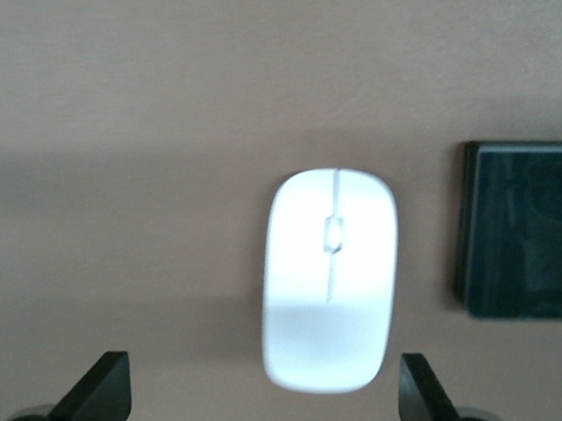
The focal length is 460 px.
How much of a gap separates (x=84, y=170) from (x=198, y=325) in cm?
9.4

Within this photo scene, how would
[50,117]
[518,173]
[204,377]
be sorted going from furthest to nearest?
[204,377] → [50,117] → [518,173]

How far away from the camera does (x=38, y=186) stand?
22.2cm

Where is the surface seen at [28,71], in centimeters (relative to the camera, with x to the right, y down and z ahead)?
(-11.5, -6.3, 21.0)

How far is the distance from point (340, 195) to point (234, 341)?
0.097m

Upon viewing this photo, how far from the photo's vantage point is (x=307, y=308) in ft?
0.669

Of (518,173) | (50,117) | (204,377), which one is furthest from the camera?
(204,377)

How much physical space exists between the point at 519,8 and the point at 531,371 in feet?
0.577

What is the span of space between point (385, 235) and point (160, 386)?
0.143 m

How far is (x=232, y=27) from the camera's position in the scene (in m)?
0.202

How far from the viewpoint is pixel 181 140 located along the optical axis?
0.701 feet

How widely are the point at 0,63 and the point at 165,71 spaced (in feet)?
0.248

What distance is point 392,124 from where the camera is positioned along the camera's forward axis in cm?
20.7

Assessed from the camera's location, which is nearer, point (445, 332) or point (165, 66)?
point (165, 66)

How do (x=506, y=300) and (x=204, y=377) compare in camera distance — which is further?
(x=204, y=377)

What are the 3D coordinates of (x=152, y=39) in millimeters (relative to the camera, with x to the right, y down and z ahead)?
(-57, -76, 204)

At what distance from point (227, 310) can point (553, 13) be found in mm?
202

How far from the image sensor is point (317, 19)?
0.199m

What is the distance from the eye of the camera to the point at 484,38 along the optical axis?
19.7 centimetres

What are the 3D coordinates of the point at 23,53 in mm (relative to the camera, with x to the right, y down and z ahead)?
(-117, -71, 209)

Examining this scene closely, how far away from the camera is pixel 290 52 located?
0.665 ft

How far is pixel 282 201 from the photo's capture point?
0.645 feet

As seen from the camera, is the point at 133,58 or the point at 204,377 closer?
the point at 133,58
